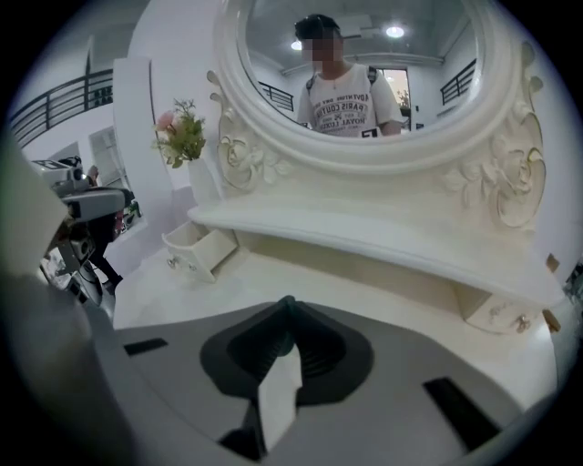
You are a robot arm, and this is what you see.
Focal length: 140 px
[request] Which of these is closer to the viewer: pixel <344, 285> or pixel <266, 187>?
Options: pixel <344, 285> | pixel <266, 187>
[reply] pixel <344, 285>
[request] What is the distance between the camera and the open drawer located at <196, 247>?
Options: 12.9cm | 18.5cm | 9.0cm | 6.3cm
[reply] 18.5cm
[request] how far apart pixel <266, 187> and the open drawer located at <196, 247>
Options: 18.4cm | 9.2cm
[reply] 18.4cm
